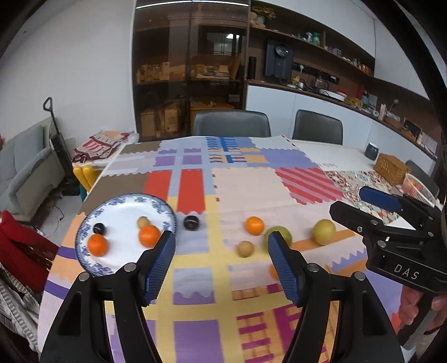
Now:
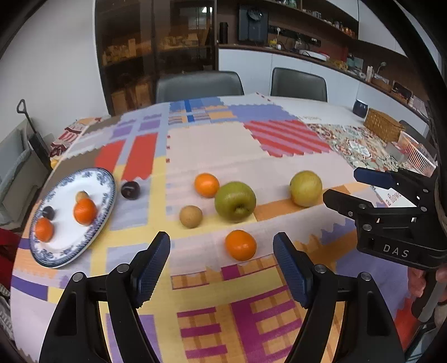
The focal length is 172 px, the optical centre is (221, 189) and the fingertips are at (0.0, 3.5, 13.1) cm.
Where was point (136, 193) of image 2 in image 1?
[197, 226]
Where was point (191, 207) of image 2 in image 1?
[246, 242]
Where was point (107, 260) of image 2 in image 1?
[173, 279]
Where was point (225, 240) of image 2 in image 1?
[269, 266]
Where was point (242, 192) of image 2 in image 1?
[283, 233]
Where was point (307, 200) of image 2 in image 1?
[324, 240]
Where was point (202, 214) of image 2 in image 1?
[253, 247]
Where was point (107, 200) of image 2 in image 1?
[169, 228]
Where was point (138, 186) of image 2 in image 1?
[198, 221]
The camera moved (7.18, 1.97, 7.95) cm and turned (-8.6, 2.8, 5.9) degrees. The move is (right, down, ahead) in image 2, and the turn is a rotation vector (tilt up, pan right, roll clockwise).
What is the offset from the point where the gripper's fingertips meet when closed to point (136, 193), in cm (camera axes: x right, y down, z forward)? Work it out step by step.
Match in image 1: (197, 226)
Lens distortion: too large to triangulate
Depth by eye ≈ 23.3 cm
Right of the camera ≈ -12.7 cm
Down from the camera ≈ 0.5 cm
From the fingertips = (right, down, depth) − fingertips = (-12.7, 0.5, 23.3) − (0.0, 3.5, 13.1) = (-12.7, -3.0, 10.2) cm
If I closed now, would that point be between the fingertips? no
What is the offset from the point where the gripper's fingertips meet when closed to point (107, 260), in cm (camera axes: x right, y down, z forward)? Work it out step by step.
Match in image 1: (173, 279)
Lens distortion: too large to triangulate
Depth by eye ≈ 16.8 cm
Right of the camera ≈ -14.4 cm
Down from the camera ≈ 8.9 cm
From the fingertips = (right, down, depth) − fingertips = (-14.4, 8.9, 16.8) − (0.0, 3.5, 13.1) = (-14.4, 5.4, 3.7) cm
If I closed now, would that point be between the fingertips? no
